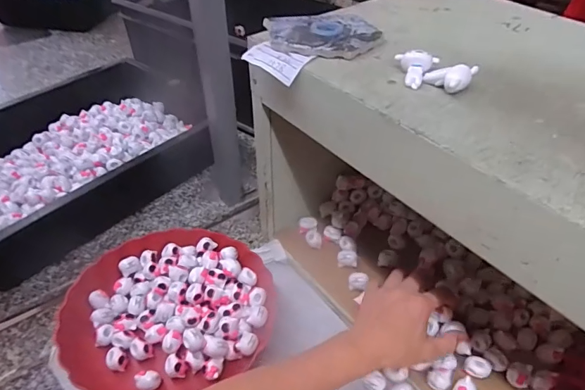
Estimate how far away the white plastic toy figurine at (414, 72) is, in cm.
33.1
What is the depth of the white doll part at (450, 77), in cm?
31.5
